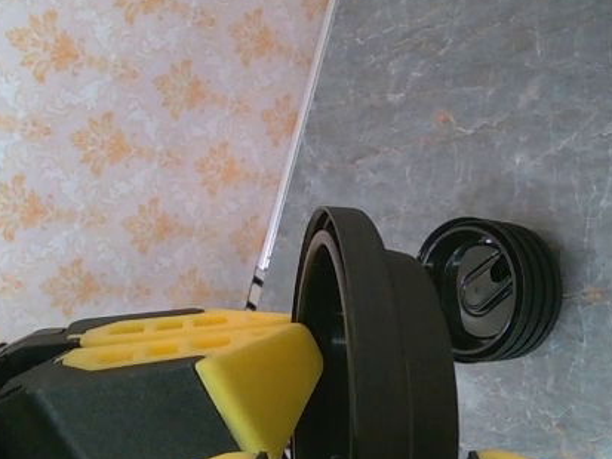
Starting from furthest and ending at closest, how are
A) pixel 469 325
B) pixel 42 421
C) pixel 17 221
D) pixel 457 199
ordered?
1. pixel 17 221
2. pixel 457 199
3. pixel 469 325
4. pixel 42 421

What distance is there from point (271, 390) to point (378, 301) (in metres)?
0.06

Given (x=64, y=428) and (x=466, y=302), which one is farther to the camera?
(x=466, y=302)

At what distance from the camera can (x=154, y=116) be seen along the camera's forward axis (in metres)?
0.59

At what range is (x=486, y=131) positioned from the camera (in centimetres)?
41.4

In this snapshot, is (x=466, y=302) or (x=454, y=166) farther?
(x=454, y=166)

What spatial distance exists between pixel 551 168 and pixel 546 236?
0.04m

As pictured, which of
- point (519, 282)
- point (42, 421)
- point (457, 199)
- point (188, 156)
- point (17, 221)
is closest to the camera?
point (42, 421)

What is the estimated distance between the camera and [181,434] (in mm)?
133

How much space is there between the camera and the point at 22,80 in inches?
20.24

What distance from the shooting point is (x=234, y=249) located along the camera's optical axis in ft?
2.24

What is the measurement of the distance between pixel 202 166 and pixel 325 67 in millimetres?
168

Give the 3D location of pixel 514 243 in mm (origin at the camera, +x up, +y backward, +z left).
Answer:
(-8, -325, -121)

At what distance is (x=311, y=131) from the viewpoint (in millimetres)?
576

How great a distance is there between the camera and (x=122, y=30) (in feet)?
1.79

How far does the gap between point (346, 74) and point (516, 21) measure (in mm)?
179

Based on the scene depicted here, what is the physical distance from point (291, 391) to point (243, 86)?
52.2 cm

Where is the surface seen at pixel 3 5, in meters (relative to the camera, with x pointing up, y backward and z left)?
(0.177, -0.492, 0.238)

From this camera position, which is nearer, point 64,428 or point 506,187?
point 64,428

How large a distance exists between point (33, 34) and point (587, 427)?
516 millimetres

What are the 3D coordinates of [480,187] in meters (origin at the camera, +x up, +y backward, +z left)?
(0.031, -0.412, -0.127)

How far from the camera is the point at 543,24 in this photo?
388 mm

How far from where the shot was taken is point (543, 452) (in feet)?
1.15
